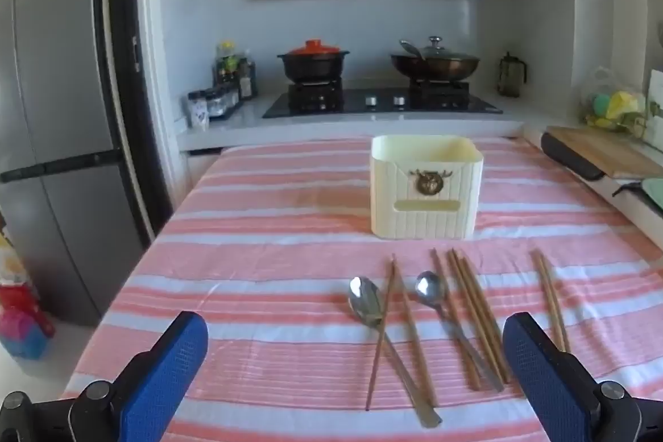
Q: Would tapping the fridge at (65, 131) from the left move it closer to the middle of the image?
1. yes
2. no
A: 1.
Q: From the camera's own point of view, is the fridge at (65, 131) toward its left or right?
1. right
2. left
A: 2.
